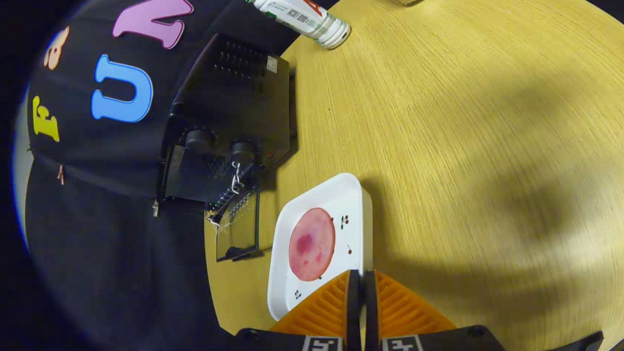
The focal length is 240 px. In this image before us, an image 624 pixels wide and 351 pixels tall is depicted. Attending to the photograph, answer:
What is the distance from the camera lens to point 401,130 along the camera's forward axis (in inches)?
8.20

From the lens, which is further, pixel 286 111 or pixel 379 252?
pixel 286 111

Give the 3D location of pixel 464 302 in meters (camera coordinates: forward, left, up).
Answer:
(0.120, -0.100, -0.104)

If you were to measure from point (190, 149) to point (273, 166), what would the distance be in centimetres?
15.9

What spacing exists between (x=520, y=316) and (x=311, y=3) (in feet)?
1.616

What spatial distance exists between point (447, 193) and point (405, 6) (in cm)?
32.0

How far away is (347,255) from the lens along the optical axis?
0.558 ft

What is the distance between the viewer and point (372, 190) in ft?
0.722

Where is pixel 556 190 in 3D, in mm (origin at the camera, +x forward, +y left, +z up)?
(89, -146, -11)

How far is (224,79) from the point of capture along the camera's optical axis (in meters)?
0.316

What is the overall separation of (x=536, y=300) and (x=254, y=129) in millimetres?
361

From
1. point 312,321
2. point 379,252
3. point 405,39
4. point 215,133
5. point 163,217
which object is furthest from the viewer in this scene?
point 163,217

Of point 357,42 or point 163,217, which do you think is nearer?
point 357,42

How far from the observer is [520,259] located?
98 millimetres

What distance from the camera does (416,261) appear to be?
16.3 centimetres

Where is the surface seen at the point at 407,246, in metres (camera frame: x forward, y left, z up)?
(0.173, -0.074, -0.066)

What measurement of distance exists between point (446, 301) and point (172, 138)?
0.361 m

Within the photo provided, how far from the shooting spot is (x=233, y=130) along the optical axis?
30.3cm

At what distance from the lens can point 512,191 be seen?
115 mm

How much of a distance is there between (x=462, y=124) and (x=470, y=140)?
1.8 centimetres

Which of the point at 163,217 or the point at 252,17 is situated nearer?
the point at 252,17

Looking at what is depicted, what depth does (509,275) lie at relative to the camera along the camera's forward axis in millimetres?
100

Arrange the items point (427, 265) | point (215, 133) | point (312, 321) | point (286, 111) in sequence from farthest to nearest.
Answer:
point (286, 111), point (215, 133), point (427, 265), point (312, 321)
